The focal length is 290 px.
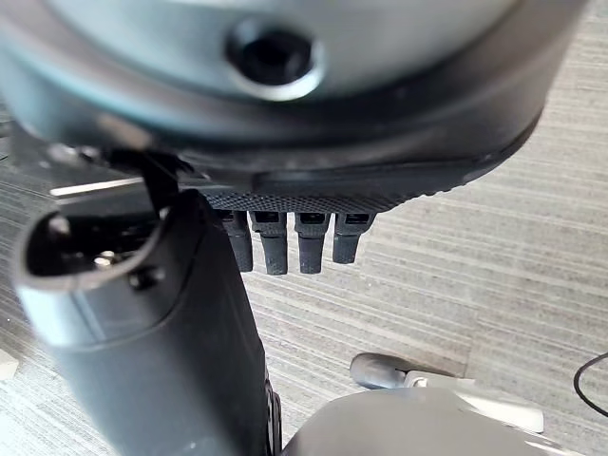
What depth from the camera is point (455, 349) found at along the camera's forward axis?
533 millimetres

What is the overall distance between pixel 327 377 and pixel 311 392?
0.047 metres

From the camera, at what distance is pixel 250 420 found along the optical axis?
0.068m

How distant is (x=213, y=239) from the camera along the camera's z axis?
64 mm

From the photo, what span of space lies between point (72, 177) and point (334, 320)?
59.6cm

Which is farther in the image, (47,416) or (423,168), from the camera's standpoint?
(47,416)

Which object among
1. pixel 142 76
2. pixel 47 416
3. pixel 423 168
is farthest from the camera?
pixel 47 416

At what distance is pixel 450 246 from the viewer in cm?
56.8

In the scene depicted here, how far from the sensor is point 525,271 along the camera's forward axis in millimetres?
526

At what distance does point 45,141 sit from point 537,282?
0.669m

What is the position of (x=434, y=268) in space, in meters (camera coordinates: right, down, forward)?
(0.260, 0.059, 0.569)

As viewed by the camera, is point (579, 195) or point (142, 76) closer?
point (142, 76)

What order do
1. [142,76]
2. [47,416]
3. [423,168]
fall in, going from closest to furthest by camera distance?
[142,76] < [423,168] < [47,416]

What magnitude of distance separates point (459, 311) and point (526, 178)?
0.955 feet

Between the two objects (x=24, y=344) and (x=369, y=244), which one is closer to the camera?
(x=369, y=244)

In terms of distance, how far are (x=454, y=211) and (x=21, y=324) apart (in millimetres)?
1294

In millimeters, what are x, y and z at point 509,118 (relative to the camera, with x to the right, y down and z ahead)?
(45, -26, 62)

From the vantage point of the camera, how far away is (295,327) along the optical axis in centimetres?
62.9

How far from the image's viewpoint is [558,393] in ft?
1.578

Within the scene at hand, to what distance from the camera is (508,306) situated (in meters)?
0.523

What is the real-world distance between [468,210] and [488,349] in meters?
0.261

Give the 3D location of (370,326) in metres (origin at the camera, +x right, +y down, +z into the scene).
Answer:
(0.138, 0.178, 0.583)

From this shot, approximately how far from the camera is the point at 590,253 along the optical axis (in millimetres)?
505
